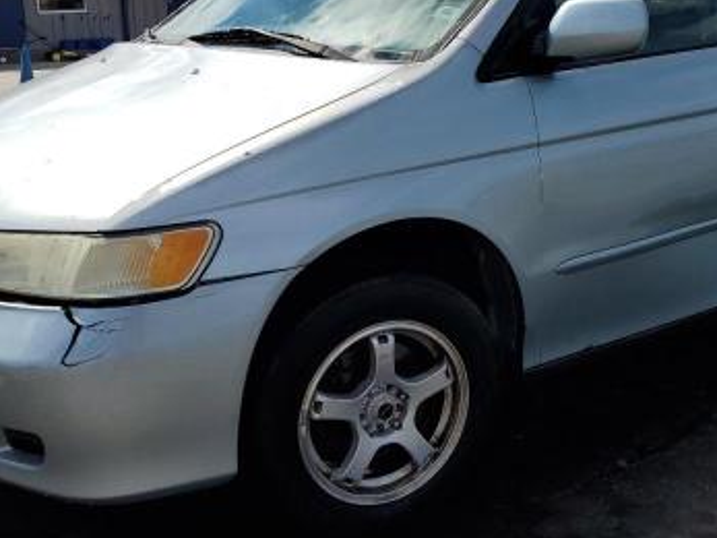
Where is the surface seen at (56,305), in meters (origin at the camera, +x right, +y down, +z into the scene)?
(-0.65, 0.08, 2.32)

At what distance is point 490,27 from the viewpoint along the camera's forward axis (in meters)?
2.78

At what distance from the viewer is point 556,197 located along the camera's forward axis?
9.40 ft

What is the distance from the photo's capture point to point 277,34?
3172 millimetres

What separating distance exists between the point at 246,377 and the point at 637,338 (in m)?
1.37

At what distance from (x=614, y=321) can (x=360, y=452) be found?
94 centimetres

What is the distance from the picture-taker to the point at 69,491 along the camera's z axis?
7.85 ft

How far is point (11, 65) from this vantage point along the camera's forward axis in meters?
22.4

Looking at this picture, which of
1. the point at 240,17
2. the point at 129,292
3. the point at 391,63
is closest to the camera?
the point at 129,292

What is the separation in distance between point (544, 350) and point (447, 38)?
94cm

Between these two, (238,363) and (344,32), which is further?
(344,32)

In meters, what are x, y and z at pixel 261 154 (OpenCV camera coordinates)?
(-0.22, -0.27, 2.42)

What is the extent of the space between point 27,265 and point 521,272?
1278 mm

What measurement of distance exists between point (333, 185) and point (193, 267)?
39 centimetres

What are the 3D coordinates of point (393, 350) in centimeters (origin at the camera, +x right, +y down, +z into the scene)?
(9, 21, 269)

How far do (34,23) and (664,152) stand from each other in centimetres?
2481

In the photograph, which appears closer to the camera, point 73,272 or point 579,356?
point 73,272

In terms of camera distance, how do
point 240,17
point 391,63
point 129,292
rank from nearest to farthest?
1. point 129,292
2. point 391,63
3. point 240,17

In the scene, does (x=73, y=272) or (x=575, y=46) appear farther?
(x=575, y=46)

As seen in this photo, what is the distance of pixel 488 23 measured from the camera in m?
2.79

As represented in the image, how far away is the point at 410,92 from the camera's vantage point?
2636mm

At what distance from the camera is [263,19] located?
334cm

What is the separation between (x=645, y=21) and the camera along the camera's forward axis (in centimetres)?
283
